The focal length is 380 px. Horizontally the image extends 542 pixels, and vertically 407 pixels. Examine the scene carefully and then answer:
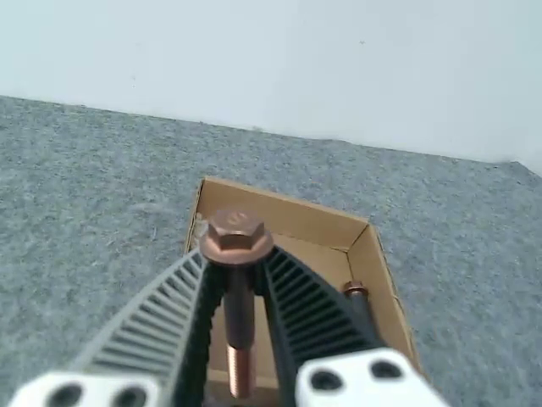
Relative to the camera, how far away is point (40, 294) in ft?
0.769

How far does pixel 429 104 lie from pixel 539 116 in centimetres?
22.4

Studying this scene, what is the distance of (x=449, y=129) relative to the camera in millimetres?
572

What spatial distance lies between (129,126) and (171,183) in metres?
0.099

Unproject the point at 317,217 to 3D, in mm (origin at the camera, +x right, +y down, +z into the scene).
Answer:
(42, 12, 334)

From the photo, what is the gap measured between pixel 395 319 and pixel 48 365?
0.221 meters

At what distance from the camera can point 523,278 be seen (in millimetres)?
423

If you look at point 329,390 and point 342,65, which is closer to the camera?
point 329,390

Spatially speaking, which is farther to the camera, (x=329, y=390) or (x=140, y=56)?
(x=140, y=56)

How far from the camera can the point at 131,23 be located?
361mm

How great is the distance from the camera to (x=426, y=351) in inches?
11.88

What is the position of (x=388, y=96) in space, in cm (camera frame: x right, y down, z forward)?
(15.5, -14.0, 50.0)

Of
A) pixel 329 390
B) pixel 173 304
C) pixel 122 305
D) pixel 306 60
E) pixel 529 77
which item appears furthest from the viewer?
pixel 529 77

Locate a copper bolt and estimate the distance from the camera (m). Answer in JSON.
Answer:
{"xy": [238, 326], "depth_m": 0.128}

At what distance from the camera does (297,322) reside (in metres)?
0.091

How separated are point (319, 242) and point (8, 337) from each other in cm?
24.0

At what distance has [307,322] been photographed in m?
0.090

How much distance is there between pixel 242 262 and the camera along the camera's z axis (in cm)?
10.3
